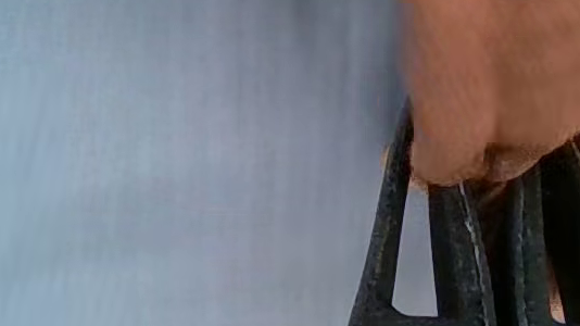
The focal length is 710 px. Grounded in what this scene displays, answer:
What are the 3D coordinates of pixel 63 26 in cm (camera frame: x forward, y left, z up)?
(13.3, 3.9, 2.5)

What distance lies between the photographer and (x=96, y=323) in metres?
0.151

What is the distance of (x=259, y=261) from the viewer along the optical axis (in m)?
0.148

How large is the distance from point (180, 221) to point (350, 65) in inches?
1.77

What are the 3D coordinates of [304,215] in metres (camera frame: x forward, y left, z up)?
(0.145, -0.003, -0.010)

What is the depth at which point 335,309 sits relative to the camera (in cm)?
15.2

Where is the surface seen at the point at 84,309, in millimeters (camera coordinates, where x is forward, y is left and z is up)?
(150, 40, -29)

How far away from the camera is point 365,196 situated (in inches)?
5.66

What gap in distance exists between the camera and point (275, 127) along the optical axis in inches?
5.48

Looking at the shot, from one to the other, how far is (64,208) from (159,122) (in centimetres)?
2.5

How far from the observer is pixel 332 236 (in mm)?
146

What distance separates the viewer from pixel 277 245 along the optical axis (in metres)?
0.147

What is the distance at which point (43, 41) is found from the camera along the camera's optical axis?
13.4 centimetres

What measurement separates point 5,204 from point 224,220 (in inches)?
1.57

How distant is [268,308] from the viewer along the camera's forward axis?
5.94 inches

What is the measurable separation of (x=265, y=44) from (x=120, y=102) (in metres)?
0.029
